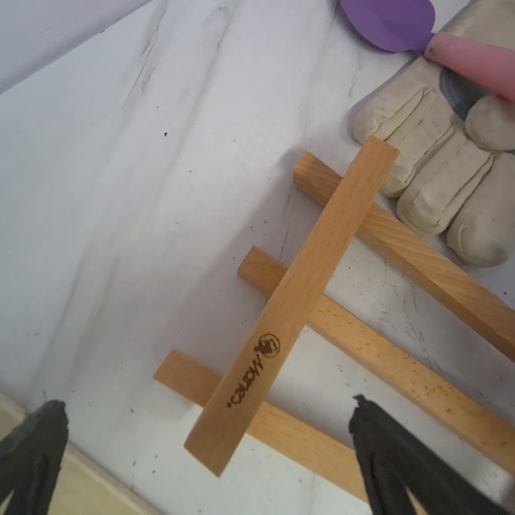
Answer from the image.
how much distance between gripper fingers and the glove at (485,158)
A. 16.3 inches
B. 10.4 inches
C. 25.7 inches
B. 10.4 inches
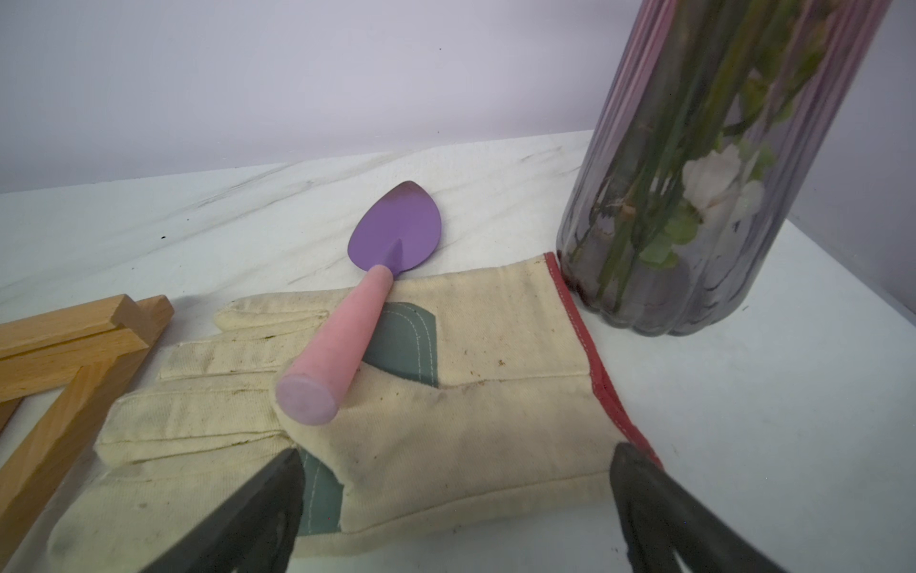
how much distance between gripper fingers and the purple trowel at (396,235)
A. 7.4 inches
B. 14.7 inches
A. 7.4 inches
